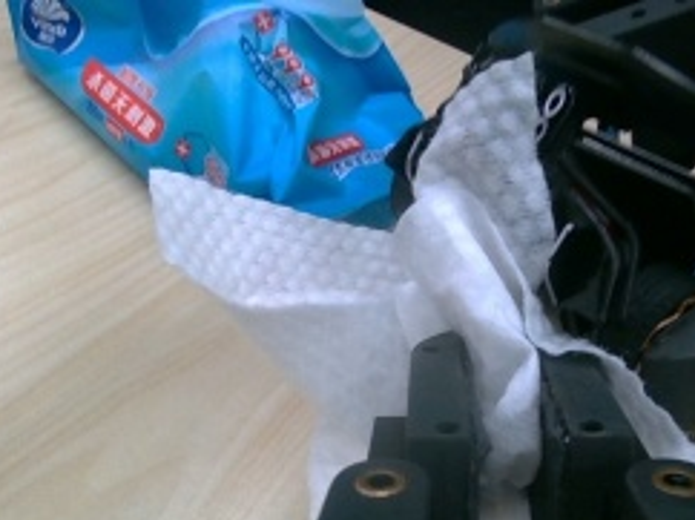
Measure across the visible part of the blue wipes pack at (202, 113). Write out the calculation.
Physical size ~ 15.0 cm
Edge pixels: (76, 113), (417, 113)
Apparent size = 417 - 76 = 341 px
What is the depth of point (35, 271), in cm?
22.4
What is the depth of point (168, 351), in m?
0.215
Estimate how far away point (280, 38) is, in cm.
23.1
